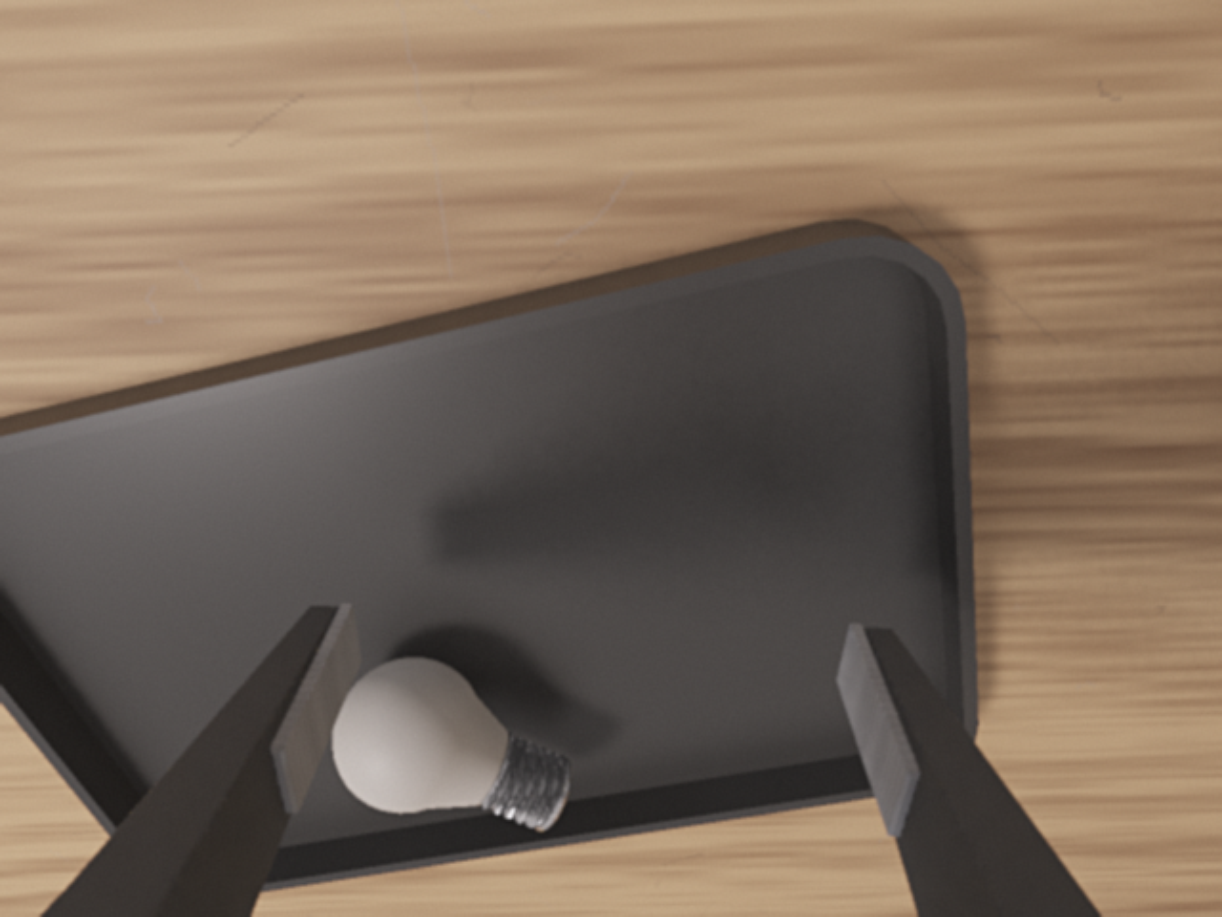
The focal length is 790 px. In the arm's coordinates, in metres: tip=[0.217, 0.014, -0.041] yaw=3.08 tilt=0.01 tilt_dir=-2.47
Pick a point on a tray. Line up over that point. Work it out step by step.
Tray: pixel (522, 539)
Going straight down, the gripper lands at: (602, 555)
Error right in the image ≈ -0.014 m
Error up in the image ≈ 0.003 m
Image right, in the arm's axes = (cos(yaw), sin(yaw)) = (cos(3.08), sin(3.08)) = (-0.998, 0.062)
Image up, in the arm's axes = (-sin(yaw), cos(yaw)) = (-0.062, -0.998)
Move = error right × image right + error up × image up = -0.014 × (-0.998, 0.062) + 0.003 × (-0.062, -0.998) = (0.014, -0.004) m
New position = tip + move = (0.217, 0.014) + (0.014, -0.004) = (0.231, 0.010) m
Length of the move = √(0.014² + (-0.004)²) = 0.015 m
Lined up before the move (within 0.02 m)? 0.015 < 0.02, so yes
